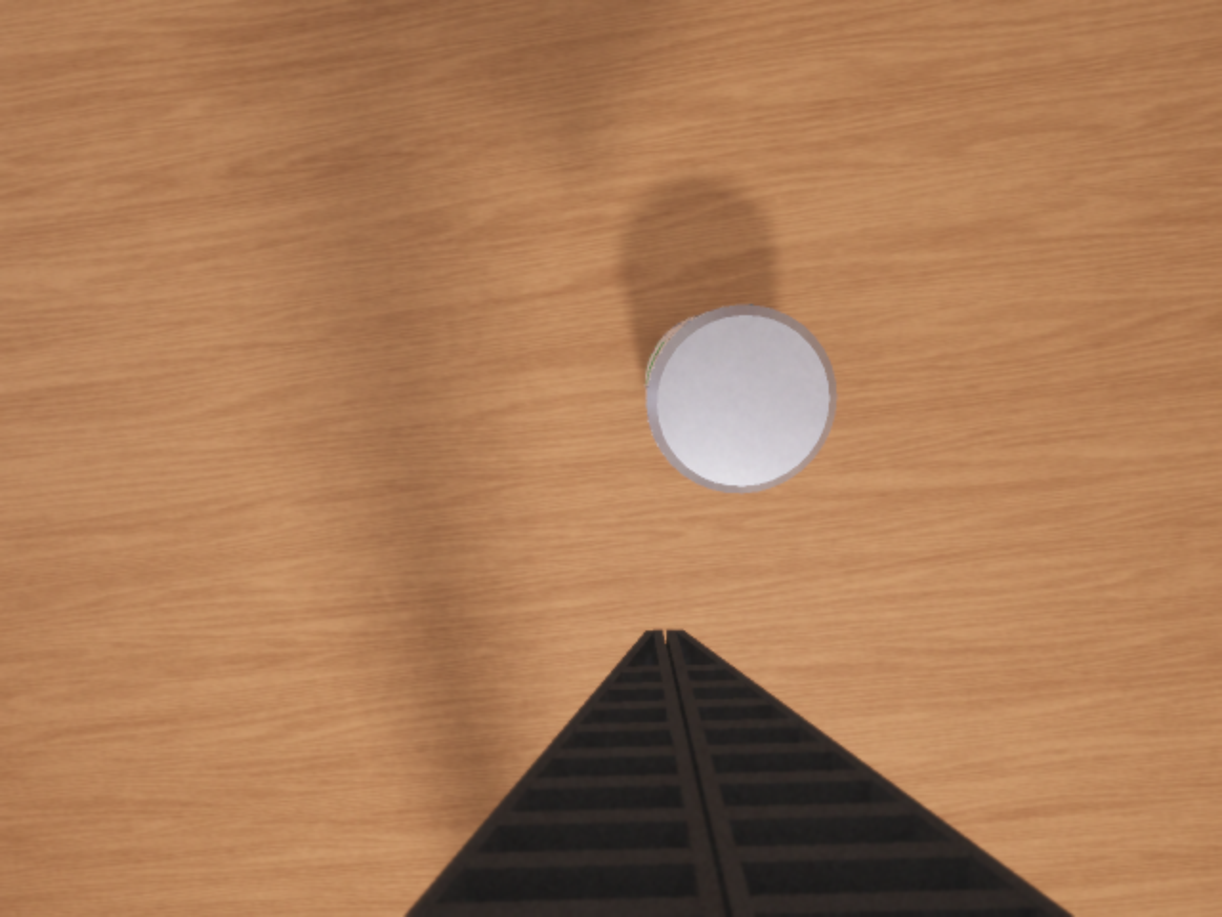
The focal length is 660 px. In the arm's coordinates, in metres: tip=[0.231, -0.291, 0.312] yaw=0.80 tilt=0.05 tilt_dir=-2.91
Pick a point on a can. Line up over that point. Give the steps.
Can: pixel (739, 398)
Going straight down, the gripper lands at: (650, 458)
Offset right in the image ≈ 0.033 m
Offset up in the image ≈ 0.043 m
Image right, in the arm's axes = (cos(yaw), sin(yaw)) = (cos(0.80), sin(0.80)) = (0.697, 0.717)
Image up, in the arm's axes = (-sin(yaw), cos(yaw)) = (-0.717, 0.697)
Move = offset right × image right + offset up × image up = 0.033 × (0.697, 0.717) + 0.043 × (-0.717, 0.697) = (-0.008, 0.054) m
New position = tip + move = (0.231, -0.291) + (-0.008, 0.054) = (0.223, -0.237) m
Length of the move = √((-0.008)² + 0.054²) = 0.055 m
Already lined up (within 0.02 m)? 0.055 ≥ 0.02, so no
